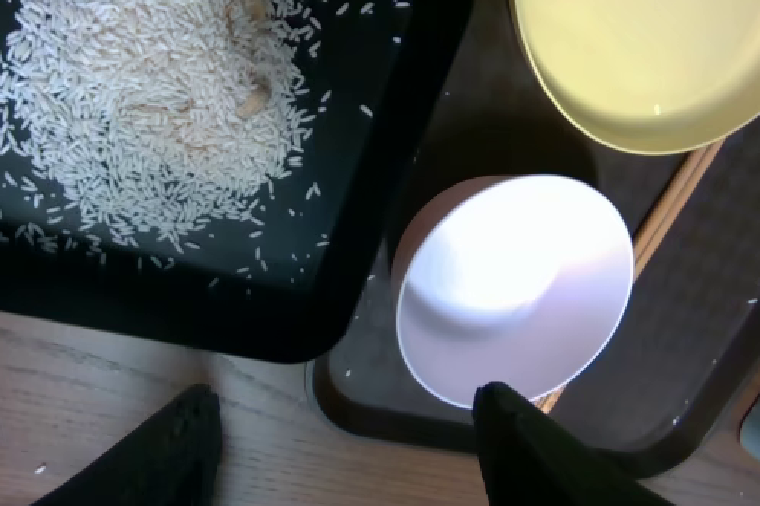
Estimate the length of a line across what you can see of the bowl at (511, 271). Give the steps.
Physical size ≈ 11.3 cm
Edge pixels: (397, 299), (631, 279)
Size in the image = √((631 − 397)² + (299 − 279)²) = 235 px
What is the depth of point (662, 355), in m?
0.327
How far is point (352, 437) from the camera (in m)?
0.283
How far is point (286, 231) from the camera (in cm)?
24.3
